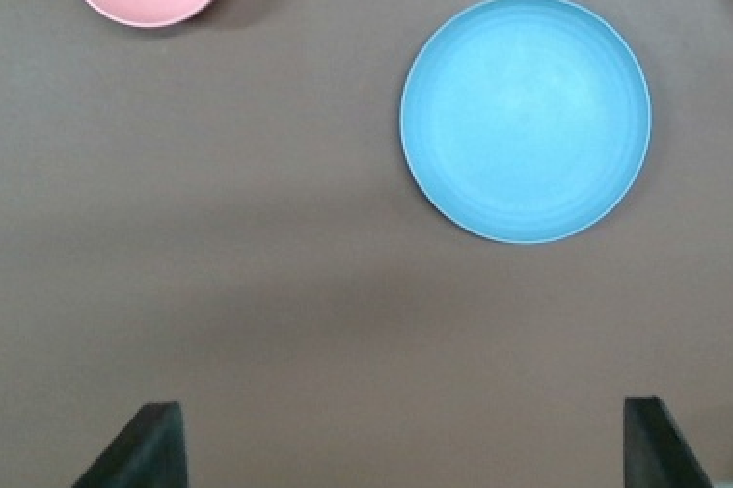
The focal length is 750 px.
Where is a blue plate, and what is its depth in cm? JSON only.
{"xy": [525, 114], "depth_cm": 61.6}
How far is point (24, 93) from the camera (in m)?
0.630
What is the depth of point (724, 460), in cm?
63.7
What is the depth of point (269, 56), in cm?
62.2
